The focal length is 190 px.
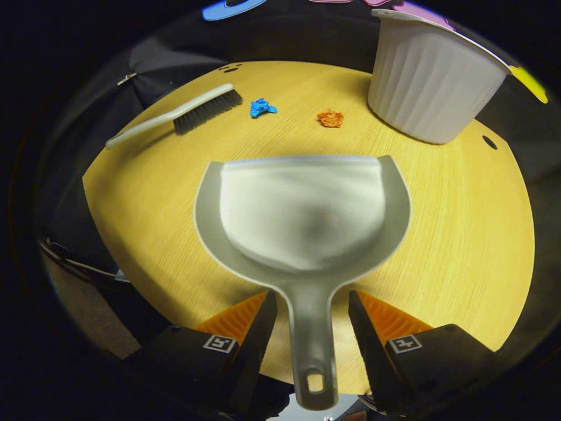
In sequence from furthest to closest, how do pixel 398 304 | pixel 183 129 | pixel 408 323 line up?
pixel 183 129 > pixel 398 304 > pixel 408 323

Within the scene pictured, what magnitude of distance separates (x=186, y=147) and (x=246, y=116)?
12.0 centimetres

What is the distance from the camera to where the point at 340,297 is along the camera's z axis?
15.5cm

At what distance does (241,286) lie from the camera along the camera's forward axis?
0.175 m

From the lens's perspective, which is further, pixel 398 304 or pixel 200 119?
pixel 200 119

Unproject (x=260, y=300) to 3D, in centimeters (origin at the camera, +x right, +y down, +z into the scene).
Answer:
(-1.8, 7.8, 13.0)

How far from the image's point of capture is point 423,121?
17.7cm

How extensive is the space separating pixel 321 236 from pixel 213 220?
0.112 meters

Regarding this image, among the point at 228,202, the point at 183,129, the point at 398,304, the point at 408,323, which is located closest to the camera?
the point at 408,323

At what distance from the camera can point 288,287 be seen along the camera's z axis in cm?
12.8

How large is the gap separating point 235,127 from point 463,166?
0.386 metres

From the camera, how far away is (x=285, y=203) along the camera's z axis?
194 millimetres

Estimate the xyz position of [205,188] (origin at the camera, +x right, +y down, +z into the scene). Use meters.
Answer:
(-0.080, -0.026, 0.185)

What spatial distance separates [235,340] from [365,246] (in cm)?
14.8

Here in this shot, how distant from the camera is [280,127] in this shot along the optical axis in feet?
0.858

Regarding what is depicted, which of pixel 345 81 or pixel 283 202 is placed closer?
pixel 283 202

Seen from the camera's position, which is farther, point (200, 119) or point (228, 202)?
point (200, 119)

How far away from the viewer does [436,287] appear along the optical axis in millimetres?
134

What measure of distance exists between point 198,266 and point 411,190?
0.899ft

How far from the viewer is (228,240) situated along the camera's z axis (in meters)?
0.186

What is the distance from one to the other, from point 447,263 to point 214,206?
0.275 meters

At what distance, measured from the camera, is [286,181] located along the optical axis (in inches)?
7.87

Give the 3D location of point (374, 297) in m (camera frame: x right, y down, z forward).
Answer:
(0.070, 0.077, 0.115)
